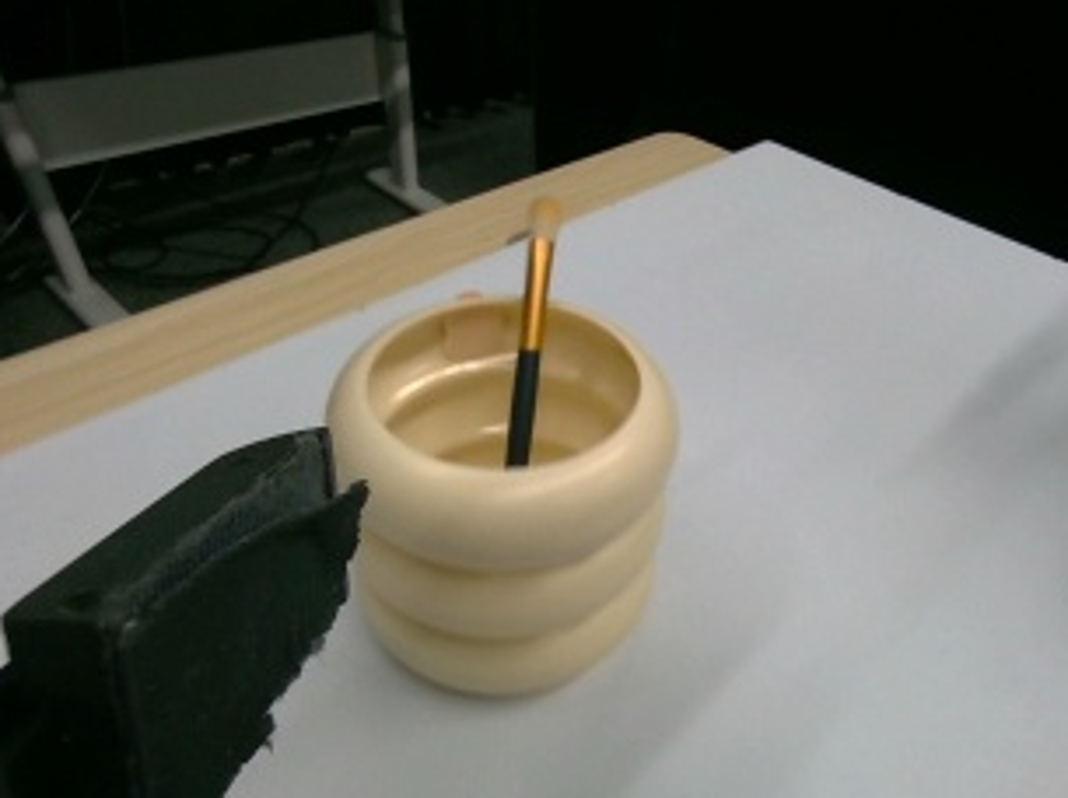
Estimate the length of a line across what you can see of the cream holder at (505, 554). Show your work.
True span ≈ 12.9 cm
Edge pixels: (481, 299), (548, 688)
Apparent span = √((548 - 481)² + (688 - 299)²) = 395 px
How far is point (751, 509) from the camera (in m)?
0.329
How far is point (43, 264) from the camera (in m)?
1.518
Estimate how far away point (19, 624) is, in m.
0.054
